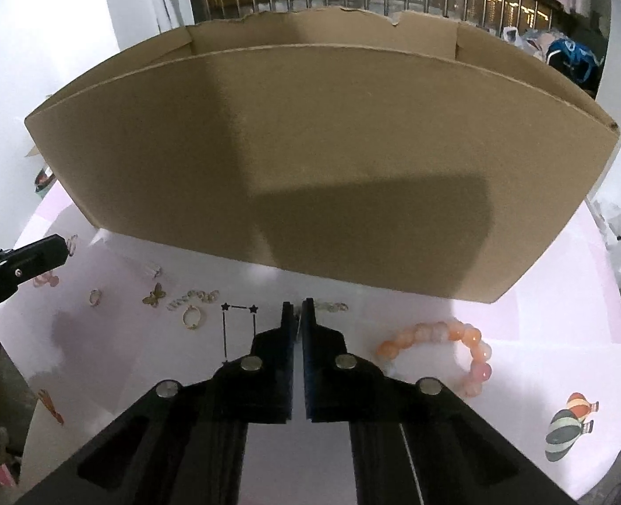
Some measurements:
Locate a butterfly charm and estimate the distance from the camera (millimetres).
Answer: (155, 295), 144 mm
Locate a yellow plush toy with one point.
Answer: This image doesn't seem to have a yellow plush toy in it.
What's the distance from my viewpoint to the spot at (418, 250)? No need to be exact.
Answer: About 107 mm.
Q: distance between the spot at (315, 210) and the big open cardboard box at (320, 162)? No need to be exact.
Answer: About 23 mm.
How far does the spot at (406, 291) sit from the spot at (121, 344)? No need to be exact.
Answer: About 166 mm.
